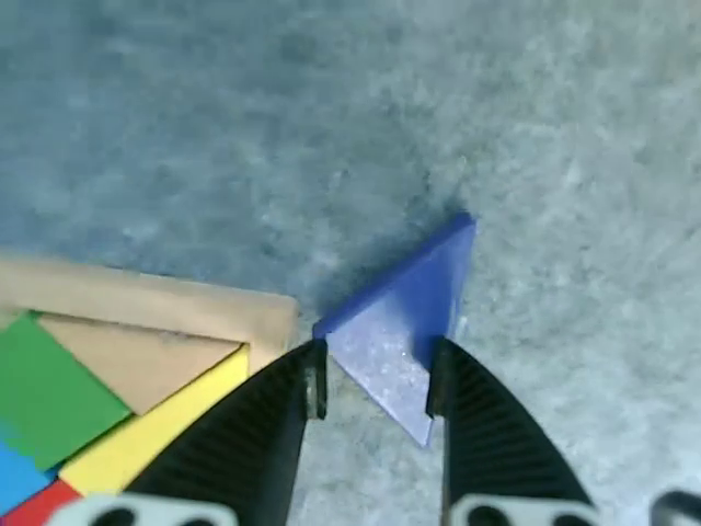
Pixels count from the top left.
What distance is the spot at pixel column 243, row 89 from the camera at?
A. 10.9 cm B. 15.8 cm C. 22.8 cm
A

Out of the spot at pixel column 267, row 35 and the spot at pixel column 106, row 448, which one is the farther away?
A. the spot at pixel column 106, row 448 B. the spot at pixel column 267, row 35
A

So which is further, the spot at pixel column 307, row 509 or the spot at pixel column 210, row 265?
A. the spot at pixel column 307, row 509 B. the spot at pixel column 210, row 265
A

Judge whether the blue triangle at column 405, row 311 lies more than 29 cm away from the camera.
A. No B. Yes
A

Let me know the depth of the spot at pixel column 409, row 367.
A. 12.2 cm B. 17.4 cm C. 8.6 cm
A

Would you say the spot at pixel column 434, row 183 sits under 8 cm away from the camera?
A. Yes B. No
B

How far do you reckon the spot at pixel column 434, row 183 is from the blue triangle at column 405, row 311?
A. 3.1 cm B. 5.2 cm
A

